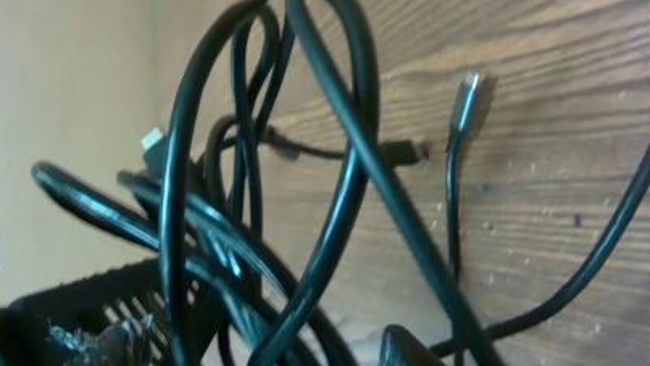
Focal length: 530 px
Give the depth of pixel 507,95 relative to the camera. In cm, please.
roughly 25.3cm
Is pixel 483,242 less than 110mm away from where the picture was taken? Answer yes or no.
no
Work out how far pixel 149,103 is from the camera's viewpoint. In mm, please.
roughly 917mm
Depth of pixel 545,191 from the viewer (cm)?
roughly 23.8cm
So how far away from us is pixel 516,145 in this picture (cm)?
roughly 25.0cm
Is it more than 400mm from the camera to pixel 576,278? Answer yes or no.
no
